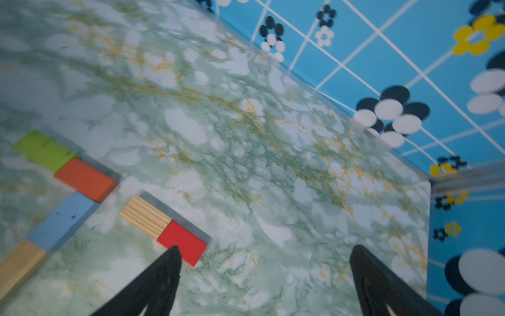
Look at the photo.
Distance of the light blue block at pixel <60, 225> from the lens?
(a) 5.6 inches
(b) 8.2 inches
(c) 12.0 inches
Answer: (b)
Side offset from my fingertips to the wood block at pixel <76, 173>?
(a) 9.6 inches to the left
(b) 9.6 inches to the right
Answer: (a)
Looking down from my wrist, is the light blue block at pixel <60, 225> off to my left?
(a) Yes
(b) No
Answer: (a)
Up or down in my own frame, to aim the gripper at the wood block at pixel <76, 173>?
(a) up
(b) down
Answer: (b)
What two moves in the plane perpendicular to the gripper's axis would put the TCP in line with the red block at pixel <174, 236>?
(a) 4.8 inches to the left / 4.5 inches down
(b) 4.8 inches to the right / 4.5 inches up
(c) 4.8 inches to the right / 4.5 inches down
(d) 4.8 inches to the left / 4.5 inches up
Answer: (a)
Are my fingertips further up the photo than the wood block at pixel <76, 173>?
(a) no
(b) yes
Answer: (a)
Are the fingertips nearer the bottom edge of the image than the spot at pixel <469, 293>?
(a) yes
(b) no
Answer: (b)
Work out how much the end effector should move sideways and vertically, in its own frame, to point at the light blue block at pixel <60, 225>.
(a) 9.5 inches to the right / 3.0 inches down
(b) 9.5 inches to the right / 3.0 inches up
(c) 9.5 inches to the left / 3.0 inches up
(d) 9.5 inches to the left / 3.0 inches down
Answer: (d)
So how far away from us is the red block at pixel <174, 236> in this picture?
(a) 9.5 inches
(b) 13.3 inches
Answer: (a)
